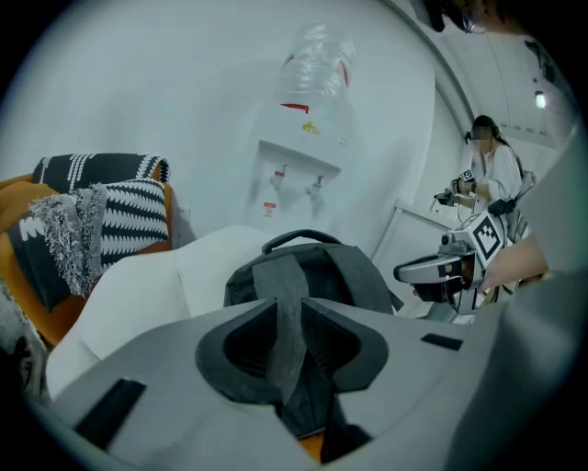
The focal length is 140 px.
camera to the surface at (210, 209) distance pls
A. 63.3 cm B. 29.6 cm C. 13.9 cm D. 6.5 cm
A.
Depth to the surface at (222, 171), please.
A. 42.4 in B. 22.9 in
B.
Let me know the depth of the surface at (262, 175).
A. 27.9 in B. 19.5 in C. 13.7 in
C.
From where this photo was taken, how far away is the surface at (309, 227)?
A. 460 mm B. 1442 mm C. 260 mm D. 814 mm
A.
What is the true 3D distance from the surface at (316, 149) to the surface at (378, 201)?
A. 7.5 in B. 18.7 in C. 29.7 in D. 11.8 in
C.
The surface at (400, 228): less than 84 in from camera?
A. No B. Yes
B.
